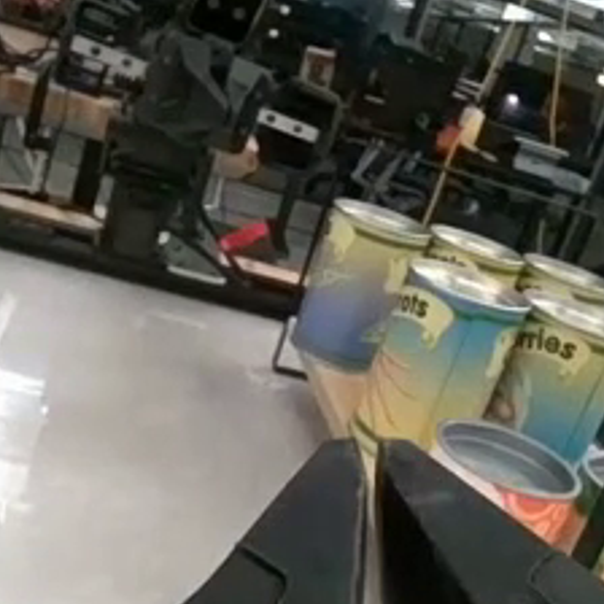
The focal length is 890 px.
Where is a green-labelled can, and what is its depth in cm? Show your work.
Pixel: (454, 324)
Edges: (382, 343), (492, 387)
Apparent size = sqrt((492 - 382)^2 + (387 - 343)^2) = 118 px
Real size: about 6.1 cm
Depth = focal length * real size / apparent size = 890 * 6.1 / 118 = 46.0 cm
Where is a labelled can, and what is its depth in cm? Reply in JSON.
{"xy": [370, 246], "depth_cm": 54.8}
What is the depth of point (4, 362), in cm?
54.0
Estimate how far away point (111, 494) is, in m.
0.439
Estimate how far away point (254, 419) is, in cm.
57.5
